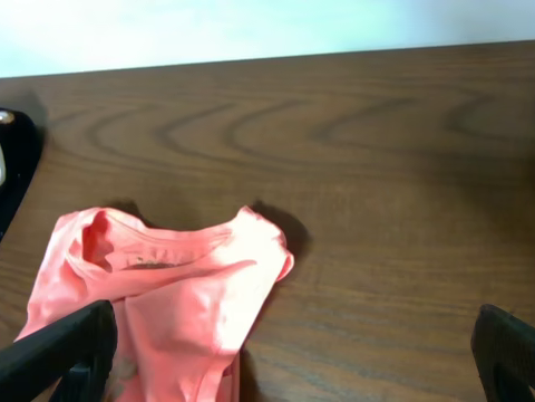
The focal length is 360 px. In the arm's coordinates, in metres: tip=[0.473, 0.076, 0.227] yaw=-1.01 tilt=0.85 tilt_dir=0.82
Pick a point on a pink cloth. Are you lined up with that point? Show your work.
Pink cloth: pixel (184, 283)
Going straight down, the gripper lands at: (372, 342)
Offset right in the picture: about -0.166 m
Offset up in the picture: about 0.050 m
Picture right, in the arm's axes = (cos(yaw), sin(yaw)) = (cos(-1.01), sin(-1.01)) = (0.532, -0.847)
Picture up, in the arm's axes = (-sin(yaw), cos(yaw)) = (0.847, 0.532)
Move = offset right * picture right + offset up * picture up = -0.166 * (0.532, -0.847) + 0.050 * (0.847, 0.532) = (-0.046, 0.167) m
New position = tip + move = (0.473, 0.076) + (-0.046, 0.167) = (0.427, 0.243) m
Distance to move = sqrt((-0.046)^2 + 0.167^2) = 0.173 m
Lined up (within 0.02 m)? 0.173 >= 0.02, so no
